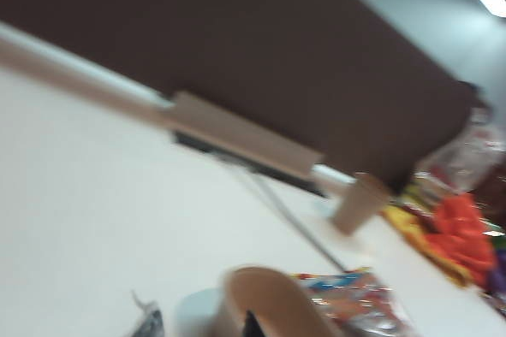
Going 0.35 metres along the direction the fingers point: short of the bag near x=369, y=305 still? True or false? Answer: false
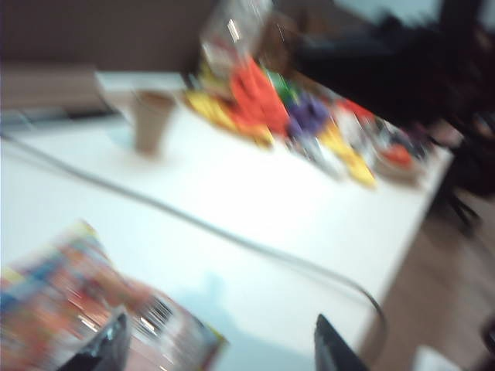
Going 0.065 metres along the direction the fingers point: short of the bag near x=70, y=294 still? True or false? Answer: true
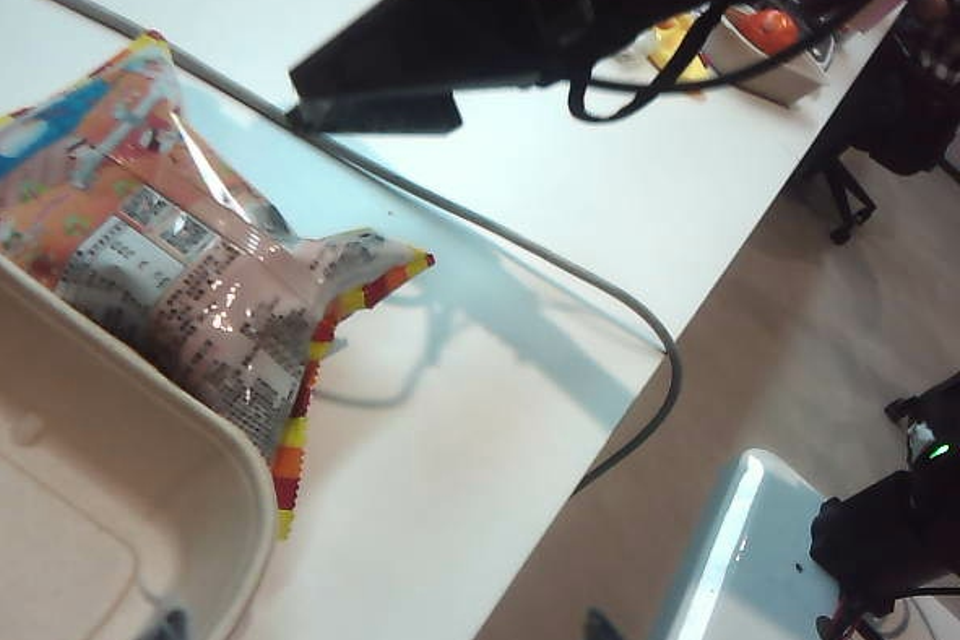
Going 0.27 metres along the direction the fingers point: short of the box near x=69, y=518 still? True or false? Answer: false
